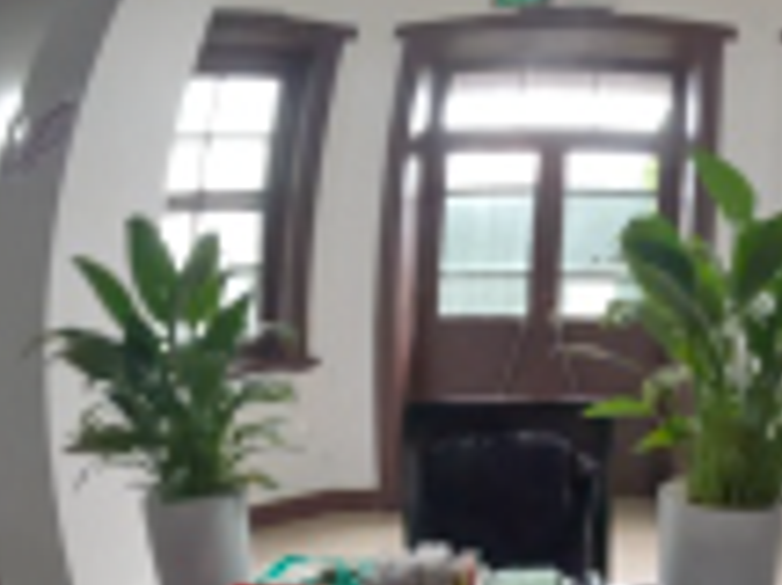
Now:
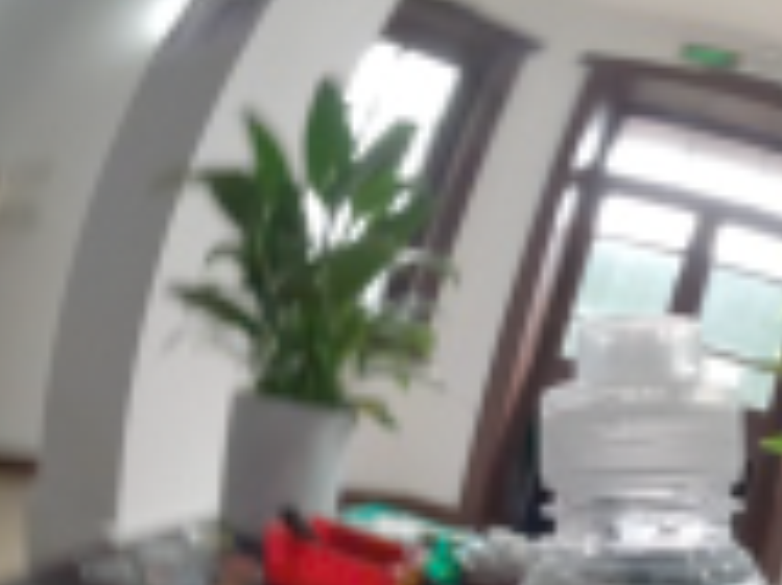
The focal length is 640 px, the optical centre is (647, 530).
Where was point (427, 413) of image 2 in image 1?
[327, 407]
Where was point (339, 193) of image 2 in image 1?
[173, 313]
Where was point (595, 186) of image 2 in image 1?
[436, 148]
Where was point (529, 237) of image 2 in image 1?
[383, 215]
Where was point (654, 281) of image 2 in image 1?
[512, 223]
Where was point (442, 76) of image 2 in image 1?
[264, 90]
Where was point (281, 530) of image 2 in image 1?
out of view
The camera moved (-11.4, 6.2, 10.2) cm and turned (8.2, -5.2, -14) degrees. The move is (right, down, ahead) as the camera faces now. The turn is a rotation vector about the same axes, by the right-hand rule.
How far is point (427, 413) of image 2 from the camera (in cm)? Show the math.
Match in image 1: (327, 407)
Lens distortion: too large to triangulate
Depth ≈ 334.3 cm
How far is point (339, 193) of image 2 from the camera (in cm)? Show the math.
Match in image 1: (173, 313)
Lens distortion: too large to triangulate
Depth ≈ 55.0 cm
